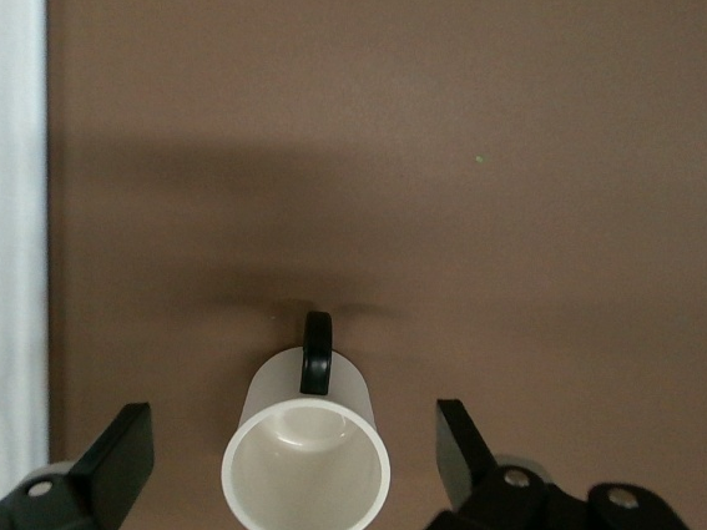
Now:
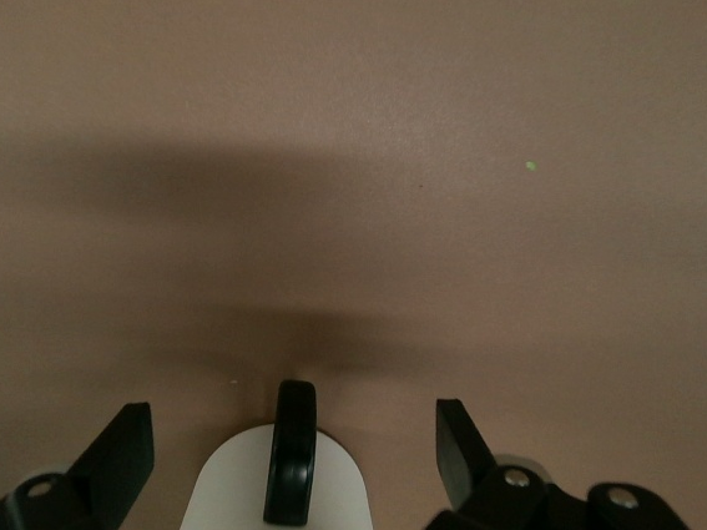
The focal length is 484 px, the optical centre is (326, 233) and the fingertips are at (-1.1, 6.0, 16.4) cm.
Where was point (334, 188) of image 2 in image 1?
[341, 179]
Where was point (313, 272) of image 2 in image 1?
[327, 240]
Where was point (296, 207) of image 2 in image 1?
[313, 193]
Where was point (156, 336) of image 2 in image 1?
[216, 287]
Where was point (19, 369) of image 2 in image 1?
[122, 313]
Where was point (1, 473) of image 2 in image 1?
[112, 391]
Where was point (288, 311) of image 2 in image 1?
[310, 268]
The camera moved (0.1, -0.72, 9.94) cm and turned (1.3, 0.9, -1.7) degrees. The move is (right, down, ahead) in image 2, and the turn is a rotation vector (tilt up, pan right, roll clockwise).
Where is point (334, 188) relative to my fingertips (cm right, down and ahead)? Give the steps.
Same point in image 1: (341, 179)
Lens distortion: small
Corrected for the turn = (341, 179) rotated by (-1.3, -0.9, 1.7) degrees = (335, 190)
Parallax in y = 190 − 188 = 2 px, too small to triangulate
Estimated depth ≈ 22.1 cm
Right of the camera = (x − centre x) × depth ÷ focal length = (334 − 326) × 22.1 ÷ 484 = 0.4 cm
Down from the camera = (y − centre y) × depth ÷ focal length = (188 − 233) × 22.1 ÷ 484 = -2.1 cm
From the fingertips = (right, down, depth) − fingertips = (0.4, -2.1, 22.1) − (-1.1, 6.0, 16.4) = (1.5, -8.1, 5.7) cm
Is that point where the fingertips would close? no
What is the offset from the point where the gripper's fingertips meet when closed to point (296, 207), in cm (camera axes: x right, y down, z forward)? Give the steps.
Same point in image 1: (313, 193)
Lens distortion: small, but the parallax is too slight for a reliable depth
Estimated depth ≈ 22.2 cm
Right of the camera = (x − centre x) × depth ÷ focal length = (296 − 326) × 22.2 ÷ 484 = -1.4 cm
Down from the camera = (y − centre y) × depth ÷ focal length = (207 − 233) × 22.2 ÷ 484 = -1.2 cm
From the fingertips = (right, down, depth) − fingertips = (-1.4, -1.2, 22.2) − (-1.1, 6.0, 16.4) = (-0.3, -7.2, 5.8) cm
Is that point where the fingertips would close? no
